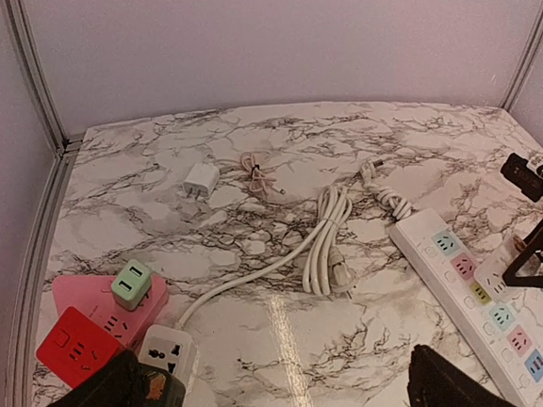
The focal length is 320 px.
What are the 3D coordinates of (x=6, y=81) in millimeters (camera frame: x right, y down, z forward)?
(-433, -199, 369)

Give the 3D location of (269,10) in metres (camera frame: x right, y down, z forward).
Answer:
(-0.004, -0.341, 0.495)

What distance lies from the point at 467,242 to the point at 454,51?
489mm

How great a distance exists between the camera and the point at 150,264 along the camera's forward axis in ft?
1.23

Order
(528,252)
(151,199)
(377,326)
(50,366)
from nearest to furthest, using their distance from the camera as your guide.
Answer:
(50,366)
(528,252)
(377,326)
(151,199)

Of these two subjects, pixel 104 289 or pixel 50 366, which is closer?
pixel 50 366

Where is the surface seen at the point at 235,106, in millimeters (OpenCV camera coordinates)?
(-74, -197, 628)

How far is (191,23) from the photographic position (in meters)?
0.48

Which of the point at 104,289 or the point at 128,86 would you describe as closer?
the point at 104,289

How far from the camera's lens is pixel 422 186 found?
0.50m

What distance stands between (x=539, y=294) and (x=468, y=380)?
1.552ft

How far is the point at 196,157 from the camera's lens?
20.14 inches

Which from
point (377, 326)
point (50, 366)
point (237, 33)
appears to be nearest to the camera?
point (50, 366)

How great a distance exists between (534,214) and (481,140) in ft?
0.73

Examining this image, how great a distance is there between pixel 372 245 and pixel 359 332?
127 mm

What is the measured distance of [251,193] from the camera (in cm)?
46.5

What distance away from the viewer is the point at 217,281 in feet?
1.20

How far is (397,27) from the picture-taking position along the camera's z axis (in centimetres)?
56.0

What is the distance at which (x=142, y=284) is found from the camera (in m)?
0.28

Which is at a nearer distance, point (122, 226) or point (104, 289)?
point (104, 289)

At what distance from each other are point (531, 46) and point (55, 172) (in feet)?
4.00

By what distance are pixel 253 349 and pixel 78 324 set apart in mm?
178

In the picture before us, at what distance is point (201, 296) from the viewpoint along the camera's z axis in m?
0.35
